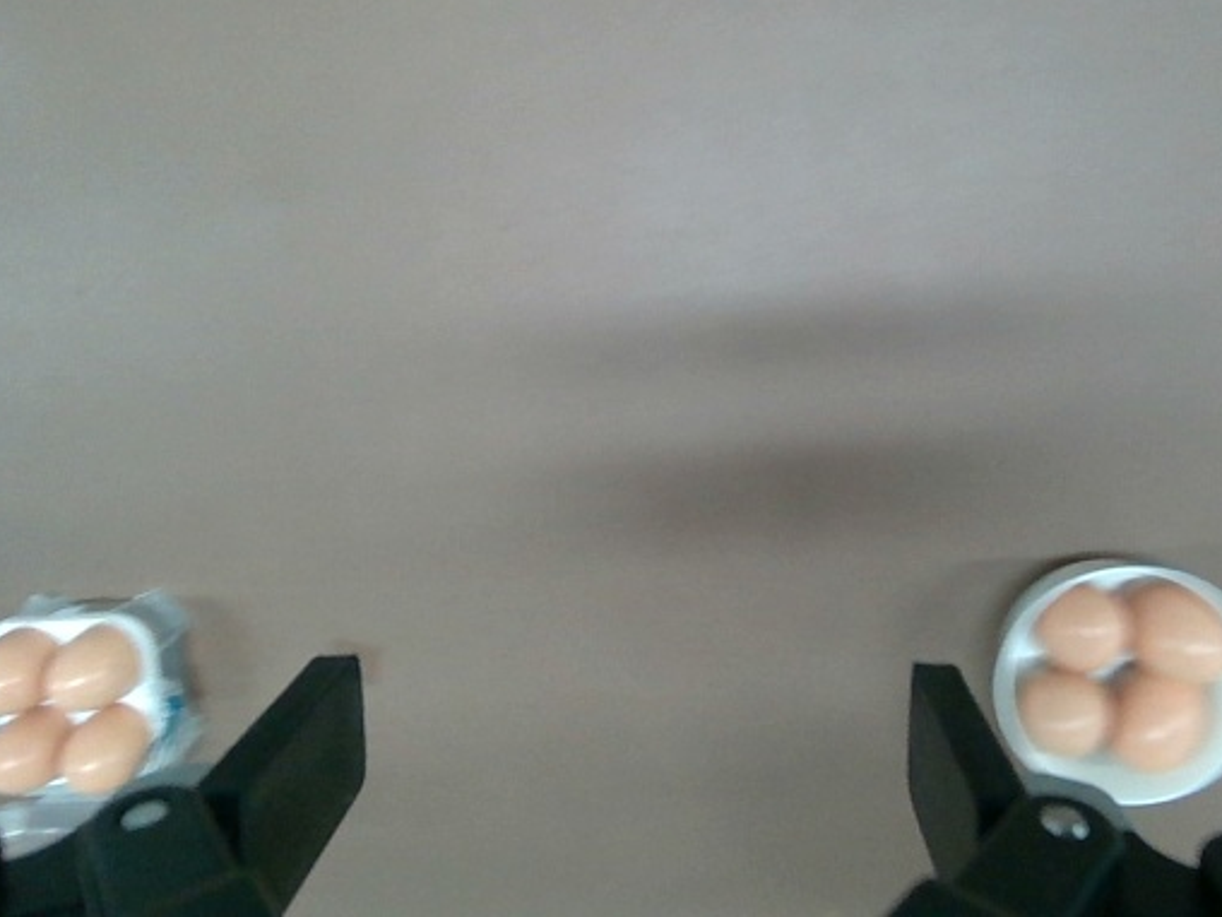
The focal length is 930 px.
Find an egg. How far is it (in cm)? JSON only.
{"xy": [3, 677], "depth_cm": 49.0}
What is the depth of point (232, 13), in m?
0.494
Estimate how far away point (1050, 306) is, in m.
0.471
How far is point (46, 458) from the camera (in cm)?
53.2
